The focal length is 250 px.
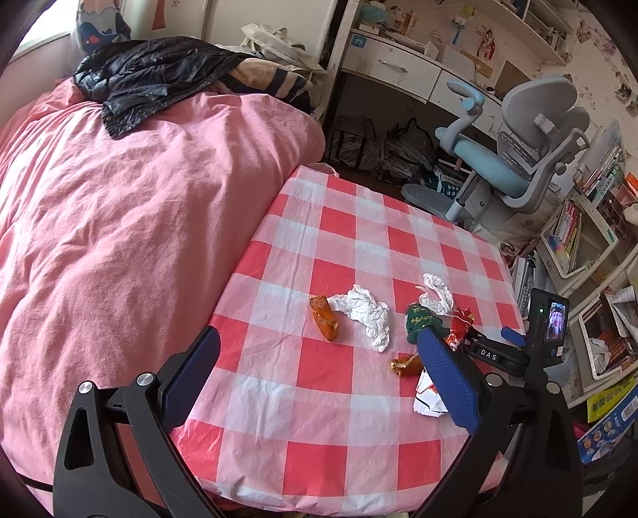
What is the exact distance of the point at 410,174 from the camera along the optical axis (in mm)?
1324

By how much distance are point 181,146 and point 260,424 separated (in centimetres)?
37.7

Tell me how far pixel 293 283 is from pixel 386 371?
0.144 meters

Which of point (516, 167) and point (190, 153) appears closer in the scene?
point (190, 153)

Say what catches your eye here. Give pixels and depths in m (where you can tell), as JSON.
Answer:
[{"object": "pink duvet", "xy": [120, 223], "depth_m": 0.203}, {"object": "chair", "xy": [518, 159]}, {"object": "black jacket", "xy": [152, 76]}, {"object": "table", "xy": [359, 247], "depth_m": 0.348}]

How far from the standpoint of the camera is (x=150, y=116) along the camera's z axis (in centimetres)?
32.7

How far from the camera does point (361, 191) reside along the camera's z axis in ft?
1.453

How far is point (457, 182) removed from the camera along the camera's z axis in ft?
4.106

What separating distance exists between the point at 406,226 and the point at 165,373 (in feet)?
1.357

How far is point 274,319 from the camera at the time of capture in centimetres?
24.5

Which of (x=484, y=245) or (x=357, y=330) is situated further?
(x=484, y=245)

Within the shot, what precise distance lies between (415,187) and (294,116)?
78.5 cm

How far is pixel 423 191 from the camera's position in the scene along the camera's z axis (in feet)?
3.518

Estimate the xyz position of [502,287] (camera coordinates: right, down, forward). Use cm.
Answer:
(36.5, 5.7, 38.3)

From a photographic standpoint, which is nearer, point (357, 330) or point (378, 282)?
point (357, 330)

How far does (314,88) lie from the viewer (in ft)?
2.611

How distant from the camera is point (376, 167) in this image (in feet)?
4.419

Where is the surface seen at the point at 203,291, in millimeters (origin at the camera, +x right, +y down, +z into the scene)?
(-116, 32, 229)
